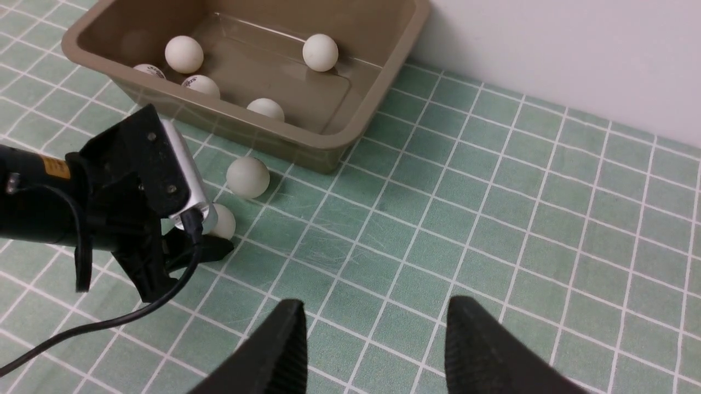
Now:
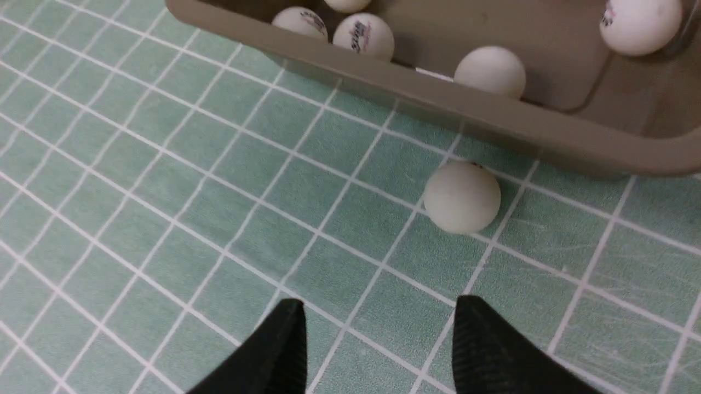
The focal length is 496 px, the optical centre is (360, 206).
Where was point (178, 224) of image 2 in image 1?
hidden
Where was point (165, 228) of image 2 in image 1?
hidden
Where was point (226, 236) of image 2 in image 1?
hidden
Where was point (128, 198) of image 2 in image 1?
hidden
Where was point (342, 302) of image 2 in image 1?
hidden
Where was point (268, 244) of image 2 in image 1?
hidden
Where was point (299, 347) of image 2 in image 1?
on the gripper
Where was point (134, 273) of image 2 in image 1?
hidden
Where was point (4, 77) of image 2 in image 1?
out of view
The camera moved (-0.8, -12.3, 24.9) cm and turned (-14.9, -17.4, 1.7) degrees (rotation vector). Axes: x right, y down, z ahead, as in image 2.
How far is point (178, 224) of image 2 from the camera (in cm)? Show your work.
Same point in image 1: hidden, so can't triangulate
Estimated depth ≈ 26.3 cm
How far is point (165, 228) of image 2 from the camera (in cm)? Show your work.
Same point in image 1: hidden, so can't triangulate
Estimated depth ≈ 26.4 cm
